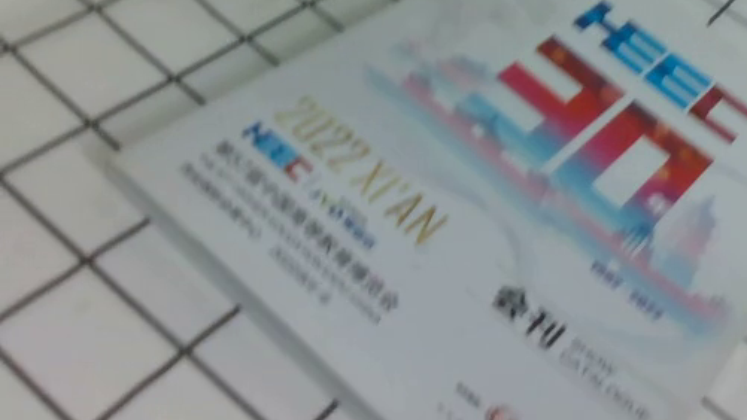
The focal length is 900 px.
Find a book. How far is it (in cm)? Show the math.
Pixel: (515, 207)
Endpoints: (305, 55), (727, 357)
Size in the image = sqrt((727 - 305)^2 + (357 - 55)^2) = 519 px
Physical size: about 21.3 cm
Depth = focal length * physical size / size in the image = 900 * 21.3 / 519 = 36.9 cm
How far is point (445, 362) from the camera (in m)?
0.317
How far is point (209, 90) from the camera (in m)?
0.377
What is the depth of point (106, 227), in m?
0.324
